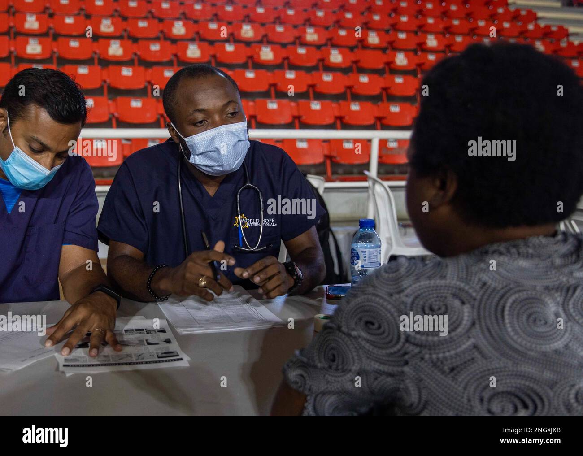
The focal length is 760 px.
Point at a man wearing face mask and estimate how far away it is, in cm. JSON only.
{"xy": [207, 204], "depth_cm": 157.9}
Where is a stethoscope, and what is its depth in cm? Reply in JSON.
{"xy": [238, 214], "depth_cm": 157.7}
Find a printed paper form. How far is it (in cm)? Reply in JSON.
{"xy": [219, 314], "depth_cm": 134.4}
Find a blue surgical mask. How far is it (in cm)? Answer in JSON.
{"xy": [218, 148], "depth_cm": 152.3}
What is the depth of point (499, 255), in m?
0.927
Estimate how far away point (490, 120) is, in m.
0.894
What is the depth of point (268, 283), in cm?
138.2
